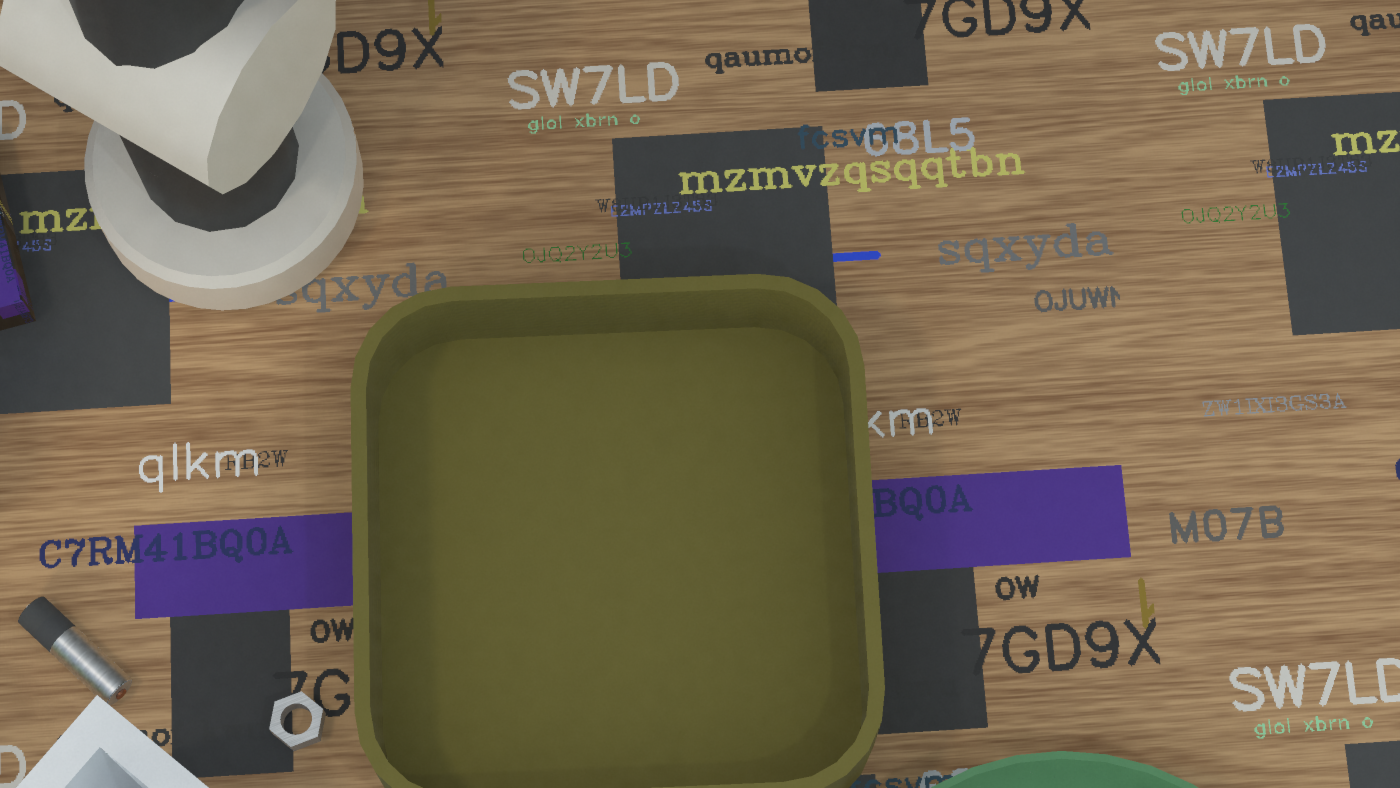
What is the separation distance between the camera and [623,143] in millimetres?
1268

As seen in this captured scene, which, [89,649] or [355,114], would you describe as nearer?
[89,649]

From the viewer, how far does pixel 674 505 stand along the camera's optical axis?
1.220 m

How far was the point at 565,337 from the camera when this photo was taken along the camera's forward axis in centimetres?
124.0

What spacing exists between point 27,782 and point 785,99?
1.408 ft

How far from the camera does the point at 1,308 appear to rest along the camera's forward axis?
1.220m

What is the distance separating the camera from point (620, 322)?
1.228 meters

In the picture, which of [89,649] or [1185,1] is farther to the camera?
[1185,1]

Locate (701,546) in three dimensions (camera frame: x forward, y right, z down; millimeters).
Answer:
(1215, 1, 61)

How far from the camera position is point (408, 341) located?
3.999 ft

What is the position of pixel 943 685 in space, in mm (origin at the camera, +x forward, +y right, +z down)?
(1202, 96, 115)

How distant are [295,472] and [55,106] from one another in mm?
191

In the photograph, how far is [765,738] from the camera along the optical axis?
119.2 centimetres

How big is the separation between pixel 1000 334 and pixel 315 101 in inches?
11.62

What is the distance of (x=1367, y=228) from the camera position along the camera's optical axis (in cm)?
125.8

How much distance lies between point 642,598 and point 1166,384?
231mm

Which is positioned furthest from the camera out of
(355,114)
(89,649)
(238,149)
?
(355,114)
